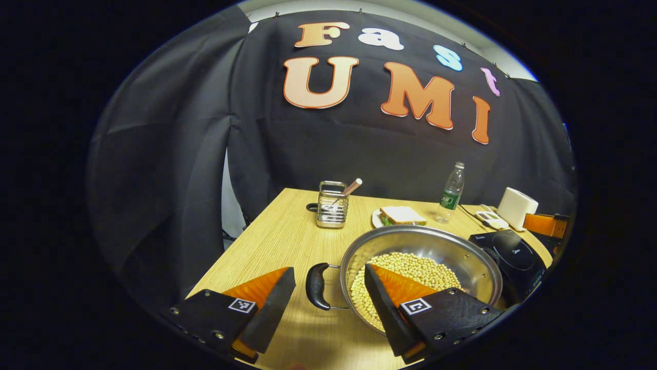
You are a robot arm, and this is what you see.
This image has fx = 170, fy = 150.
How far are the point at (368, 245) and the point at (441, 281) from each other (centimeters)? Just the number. 17
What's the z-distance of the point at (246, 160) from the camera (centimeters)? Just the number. 63
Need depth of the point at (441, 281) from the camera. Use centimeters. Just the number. 19
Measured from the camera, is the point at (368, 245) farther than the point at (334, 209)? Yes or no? No
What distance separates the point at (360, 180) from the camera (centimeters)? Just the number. 32
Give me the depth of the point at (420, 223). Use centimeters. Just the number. 37
